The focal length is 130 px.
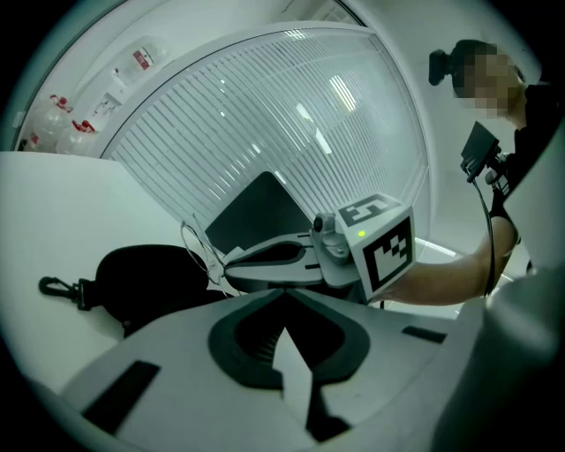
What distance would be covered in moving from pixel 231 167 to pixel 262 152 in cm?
9.3

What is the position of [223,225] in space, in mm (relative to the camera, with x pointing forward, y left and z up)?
(303, 141, 1)

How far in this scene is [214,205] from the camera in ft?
1.024

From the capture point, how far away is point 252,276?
4.46 inches

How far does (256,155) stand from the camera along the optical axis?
0.324 meters

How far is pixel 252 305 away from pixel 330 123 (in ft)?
1.806

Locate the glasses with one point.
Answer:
(199, 251)

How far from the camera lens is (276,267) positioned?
12.0 centimetres

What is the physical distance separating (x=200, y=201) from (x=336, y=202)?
0.449m

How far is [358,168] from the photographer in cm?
48.8

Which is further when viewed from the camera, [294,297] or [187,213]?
[187,213]

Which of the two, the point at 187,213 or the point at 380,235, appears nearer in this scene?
the point at 380,235

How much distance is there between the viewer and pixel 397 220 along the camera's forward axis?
0.081 meters

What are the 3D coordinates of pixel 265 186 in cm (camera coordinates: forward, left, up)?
(30.9, 4.2, 9.4)

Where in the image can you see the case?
(146, 283)

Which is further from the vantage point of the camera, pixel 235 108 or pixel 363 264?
pixel 235 108

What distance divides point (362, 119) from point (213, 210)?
68.7 cm

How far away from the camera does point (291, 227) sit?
0.369m

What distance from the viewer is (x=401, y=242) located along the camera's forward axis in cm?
8.5
